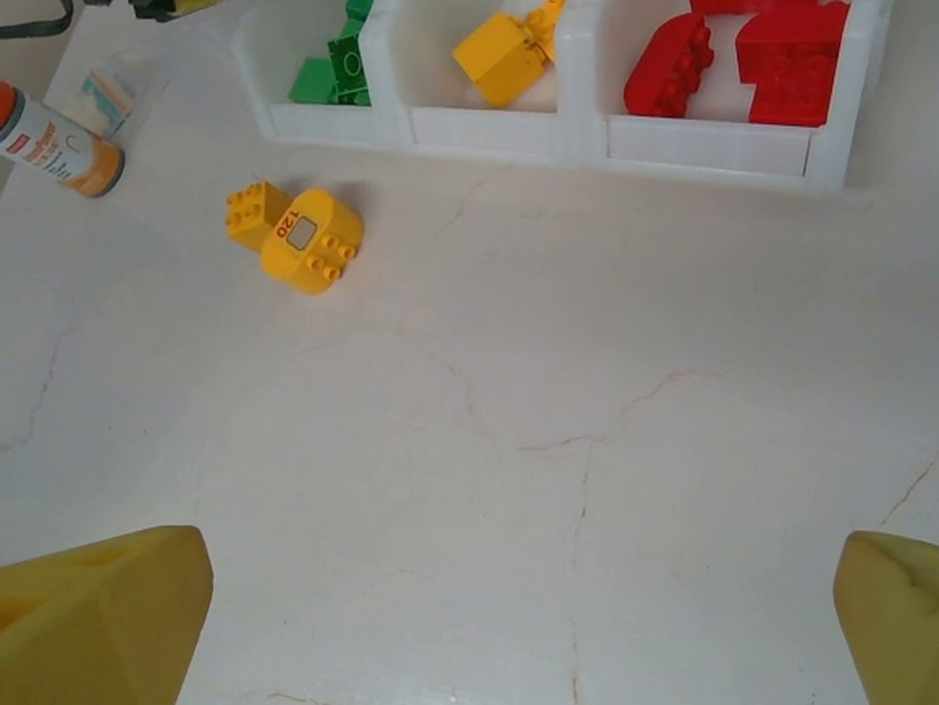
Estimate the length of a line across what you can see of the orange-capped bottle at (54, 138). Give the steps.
True size ≈ 4.8 cm
Opposite edges: (38, 169), (67, 116)
Apparent size = √((67 − 38)² + (169 − 116)²) = 60 px
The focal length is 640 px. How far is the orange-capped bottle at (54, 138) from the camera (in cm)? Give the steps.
Distance = focal length × true size ÷ apparent size = 640 × 4.8 ÷ 60 = 51.2 cm
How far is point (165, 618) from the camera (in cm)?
8.5
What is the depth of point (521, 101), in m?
0.382
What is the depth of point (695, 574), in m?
0.269
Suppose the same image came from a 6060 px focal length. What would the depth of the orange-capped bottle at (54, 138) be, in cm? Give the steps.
Distance = focal length × true size ÷ apparent size = 6060 × 4.8 ÷ 60 = 484.8 cm
